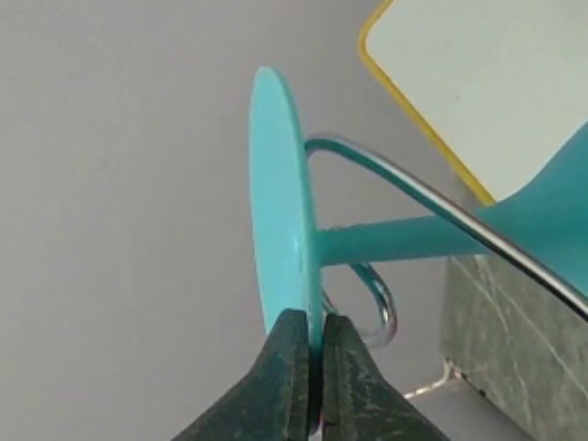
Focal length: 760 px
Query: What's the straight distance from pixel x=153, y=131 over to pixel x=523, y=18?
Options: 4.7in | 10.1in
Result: 10.1in
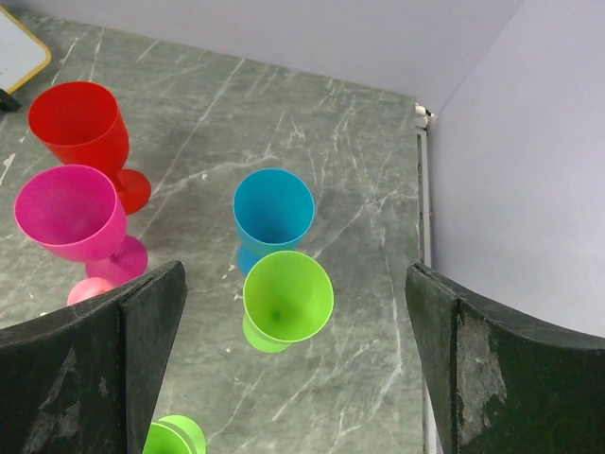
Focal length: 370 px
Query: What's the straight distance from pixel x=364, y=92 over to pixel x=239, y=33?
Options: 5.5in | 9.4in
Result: 9.4in
